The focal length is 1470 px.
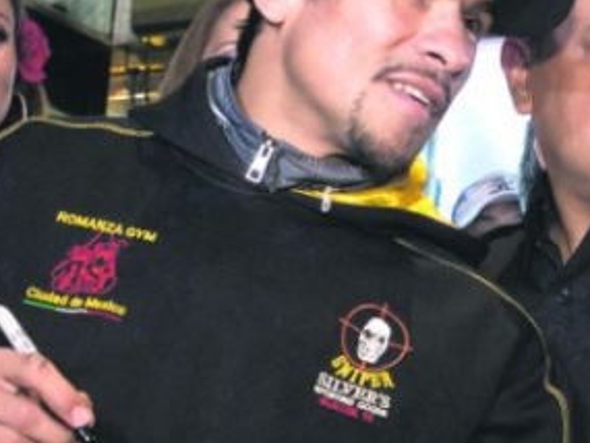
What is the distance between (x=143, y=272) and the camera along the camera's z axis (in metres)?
1.41

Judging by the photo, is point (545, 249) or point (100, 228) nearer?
point (100, 228)

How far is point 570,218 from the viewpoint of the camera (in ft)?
5.95

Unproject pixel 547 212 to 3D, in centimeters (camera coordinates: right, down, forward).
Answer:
(32, -1, 186)

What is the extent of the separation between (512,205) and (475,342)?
4.37 feet

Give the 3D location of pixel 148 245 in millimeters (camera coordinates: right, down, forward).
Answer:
(-141, 23, 1439)

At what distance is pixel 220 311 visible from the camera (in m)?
1.38

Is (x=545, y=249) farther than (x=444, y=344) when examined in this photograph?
Yes

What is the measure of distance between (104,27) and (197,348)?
14.5 ft

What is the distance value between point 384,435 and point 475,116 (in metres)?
3.25

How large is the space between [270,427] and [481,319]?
0.81 ft

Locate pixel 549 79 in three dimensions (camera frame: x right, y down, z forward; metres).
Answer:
(0.32, -0.18, 1.84)

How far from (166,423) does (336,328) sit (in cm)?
18

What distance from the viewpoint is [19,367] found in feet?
3.98

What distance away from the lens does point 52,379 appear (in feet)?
3.95

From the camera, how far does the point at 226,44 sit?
2.48m

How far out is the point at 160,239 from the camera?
56.7 inches

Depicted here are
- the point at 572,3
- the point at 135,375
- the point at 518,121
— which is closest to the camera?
the point at 135,375

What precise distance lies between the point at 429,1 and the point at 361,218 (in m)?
0.26

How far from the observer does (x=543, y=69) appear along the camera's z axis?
6.07ft

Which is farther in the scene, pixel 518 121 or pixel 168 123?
pixel 518 121

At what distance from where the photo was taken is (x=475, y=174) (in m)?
4.42

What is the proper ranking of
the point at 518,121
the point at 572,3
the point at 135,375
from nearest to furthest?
the point at 135,375 < the point at 572,3 < the point at 518,121
